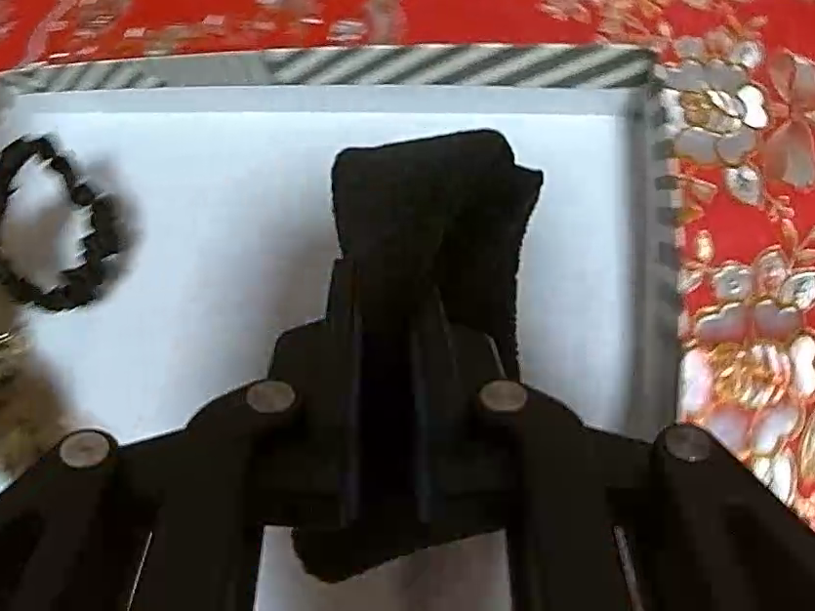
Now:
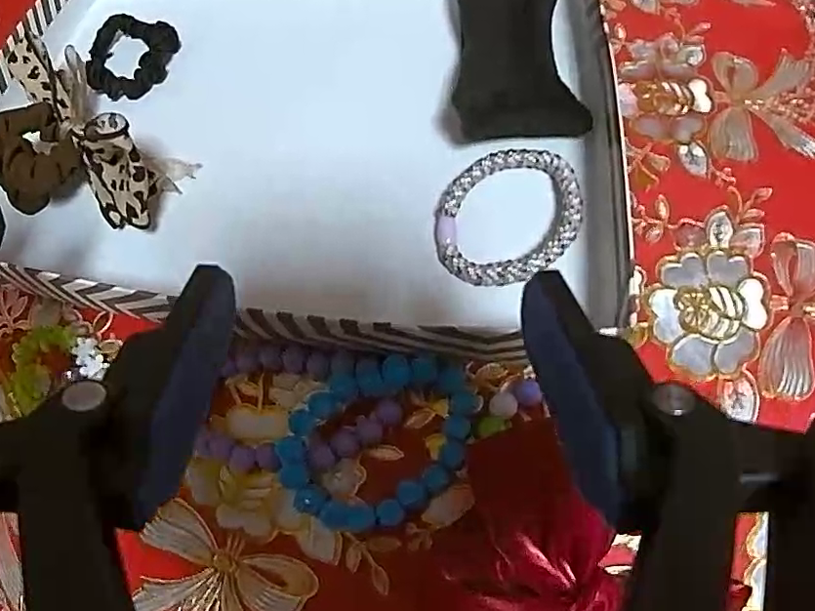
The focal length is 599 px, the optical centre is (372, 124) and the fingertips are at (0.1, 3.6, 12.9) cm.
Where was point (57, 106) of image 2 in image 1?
out of view
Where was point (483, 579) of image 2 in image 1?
out of view
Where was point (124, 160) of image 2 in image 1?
[7, 399]
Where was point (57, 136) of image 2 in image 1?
out of view
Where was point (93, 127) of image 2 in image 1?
out of view
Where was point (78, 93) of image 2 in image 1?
out of view
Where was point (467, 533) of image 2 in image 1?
out of view
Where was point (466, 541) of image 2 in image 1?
out of view
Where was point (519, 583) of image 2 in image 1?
out of view
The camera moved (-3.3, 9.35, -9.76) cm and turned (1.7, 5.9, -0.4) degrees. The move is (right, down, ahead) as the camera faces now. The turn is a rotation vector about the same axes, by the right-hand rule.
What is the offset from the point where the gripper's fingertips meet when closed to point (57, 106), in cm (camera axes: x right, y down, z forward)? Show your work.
Same point in image 1: out of view, so can't triangulate
Depth ~ 27.1 cm
Right of the camera ~ -15.9 cm
Down from the camera ~ -0.9 cm
Offset = (right, down, depth) - fingertips = (-15.9, -0.9, 27.1) - (0.1, 3.6, 12.9) = (-16.0, -4.5, 14.2) cm
Between the fingers? no
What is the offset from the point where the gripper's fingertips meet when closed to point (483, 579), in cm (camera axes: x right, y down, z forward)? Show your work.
Same point in image 1: out of view, so can't triangulate
Depth ~ 12.9 cm
Right of the camera ~ 3.1 cm
Down from the camera ~ 12.6 cm
Offset = (right, down, depth) - fingertips = (3.1, 12.6, 12.9) - (0.1, 3.6, 12.9) = (3.0, 9.0, 0.0) cm
Between the fingers? no
